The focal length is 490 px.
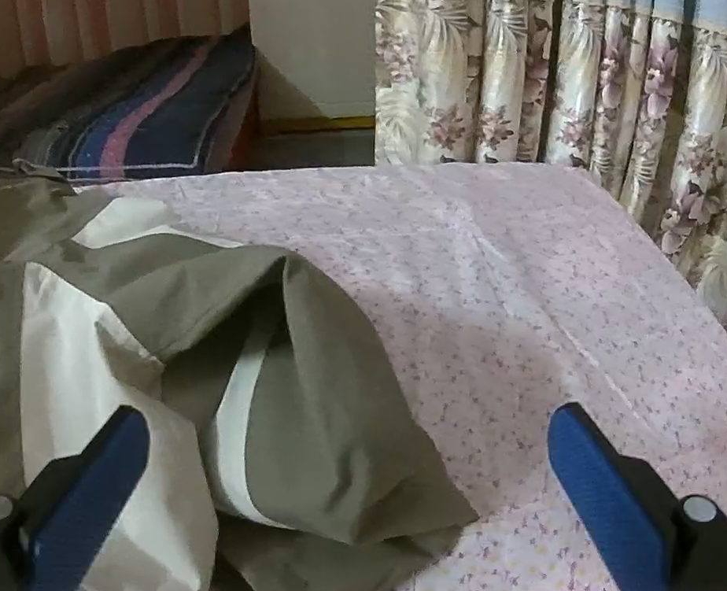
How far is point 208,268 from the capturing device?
19.6cm

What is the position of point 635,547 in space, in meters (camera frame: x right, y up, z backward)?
(0.049, -0.046, -0.069)

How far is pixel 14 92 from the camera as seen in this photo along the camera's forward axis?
2.05m

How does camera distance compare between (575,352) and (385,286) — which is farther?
(385,286)

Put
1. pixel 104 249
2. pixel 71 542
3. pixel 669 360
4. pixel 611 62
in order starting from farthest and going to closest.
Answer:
pixel 611 62 > pixel 669 360 > pixel 104 249 > pixel 71 542

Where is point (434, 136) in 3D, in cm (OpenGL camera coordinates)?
(9.4, 20.5, -60.0)

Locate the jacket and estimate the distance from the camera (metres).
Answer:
(157, 346), 0.206 metres

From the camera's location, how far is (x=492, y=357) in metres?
0.35

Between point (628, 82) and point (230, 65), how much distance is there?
1.88 metres

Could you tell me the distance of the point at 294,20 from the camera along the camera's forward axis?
2312 mm

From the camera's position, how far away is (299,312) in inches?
6.88

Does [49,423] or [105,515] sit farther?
[49,423]

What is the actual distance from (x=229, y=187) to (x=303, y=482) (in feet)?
1.51

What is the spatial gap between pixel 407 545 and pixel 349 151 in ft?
7.99

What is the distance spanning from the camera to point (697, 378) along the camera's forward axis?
0.31 meters

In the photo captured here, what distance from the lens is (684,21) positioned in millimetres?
475

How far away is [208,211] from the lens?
1.701 feet

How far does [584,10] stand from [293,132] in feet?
7.83
